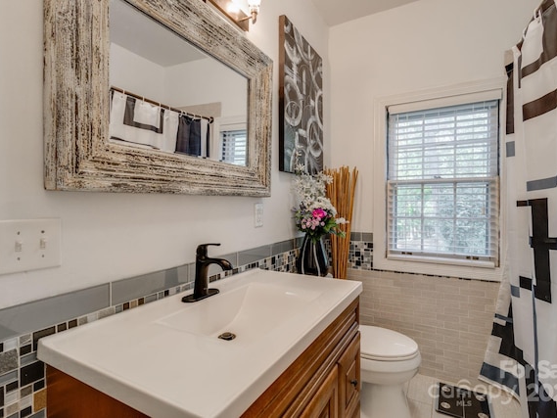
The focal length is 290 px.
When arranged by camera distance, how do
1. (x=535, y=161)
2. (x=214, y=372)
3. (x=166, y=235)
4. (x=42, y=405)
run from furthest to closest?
(x=535, y=161) > (x=166, y=235) > (x=42, y=405) > (x=214, y=372)

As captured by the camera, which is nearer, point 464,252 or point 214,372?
point 214,372

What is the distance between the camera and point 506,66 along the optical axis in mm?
1607

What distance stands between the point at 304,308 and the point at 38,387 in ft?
2.33

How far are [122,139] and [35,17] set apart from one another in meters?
0.32

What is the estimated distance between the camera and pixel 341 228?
223 cm

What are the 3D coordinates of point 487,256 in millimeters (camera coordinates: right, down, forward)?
(1393, 319, 1881)

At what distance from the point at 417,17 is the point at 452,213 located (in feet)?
4.71

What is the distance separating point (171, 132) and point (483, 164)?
197 cm

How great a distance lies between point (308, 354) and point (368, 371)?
0.97 m

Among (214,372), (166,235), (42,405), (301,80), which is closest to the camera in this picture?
(214,372)

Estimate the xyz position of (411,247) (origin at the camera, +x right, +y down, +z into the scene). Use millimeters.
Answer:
(993, 285, 2128)

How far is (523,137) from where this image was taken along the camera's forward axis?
1356mm

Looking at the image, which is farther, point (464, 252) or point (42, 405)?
point (464, 252)

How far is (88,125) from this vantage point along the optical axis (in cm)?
76

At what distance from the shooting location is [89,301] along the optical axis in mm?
816

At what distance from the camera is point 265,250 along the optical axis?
1.61 metres

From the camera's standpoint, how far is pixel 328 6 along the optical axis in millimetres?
2134

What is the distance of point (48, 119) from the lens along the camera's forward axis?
0.71 metres

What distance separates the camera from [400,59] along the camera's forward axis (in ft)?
6.94

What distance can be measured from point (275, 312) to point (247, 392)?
22.5 inches

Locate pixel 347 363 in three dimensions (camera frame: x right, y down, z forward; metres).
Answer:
(0.27, 0.60, 1.12)

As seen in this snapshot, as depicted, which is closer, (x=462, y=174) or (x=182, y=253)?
(x=182, y=253)
